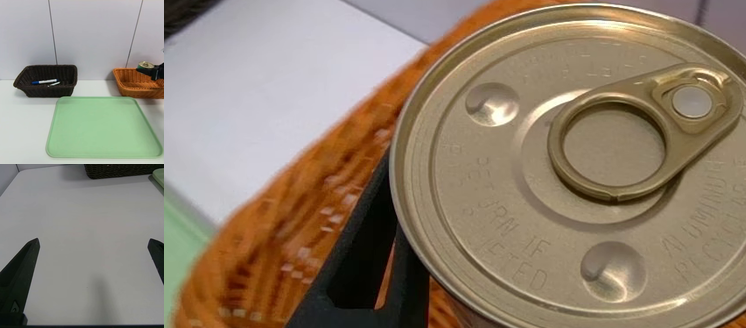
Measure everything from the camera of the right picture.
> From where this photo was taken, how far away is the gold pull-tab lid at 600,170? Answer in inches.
3.5 inches from the camera.
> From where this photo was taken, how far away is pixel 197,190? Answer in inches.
13.1 inches from the camera.
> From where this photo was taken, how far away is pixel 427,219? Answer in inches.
3.5 inches from the camera.
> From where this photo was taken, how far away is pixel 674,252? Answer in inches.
3.2 inches from the camera.
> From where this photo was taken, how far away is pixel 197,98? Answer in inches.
15.1 inches from the camera.
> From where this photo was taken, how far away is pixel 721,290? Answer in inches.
3.0 inches from the camera.
